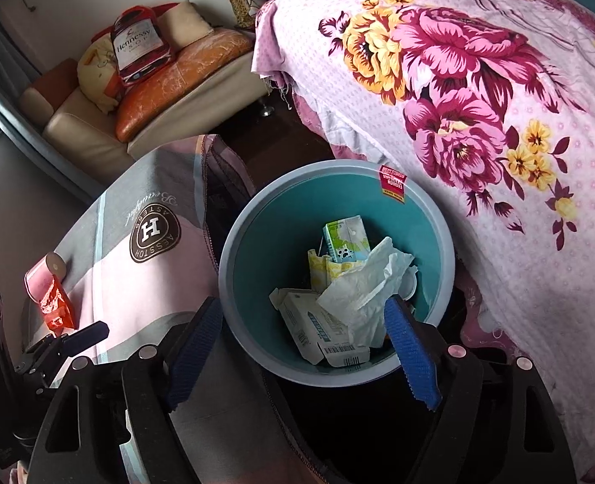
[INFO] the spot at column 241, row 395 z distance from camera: 0.193 m
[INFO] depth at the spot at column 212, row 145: 0.409 m
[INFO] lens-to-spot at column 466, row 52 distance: 0.139 m
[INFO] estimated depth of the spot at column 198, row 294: 0.242 m
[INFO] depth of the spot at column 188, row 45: 0.879 m
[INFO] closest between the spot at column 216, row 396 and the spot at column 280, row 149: the spot at column 216, row 396
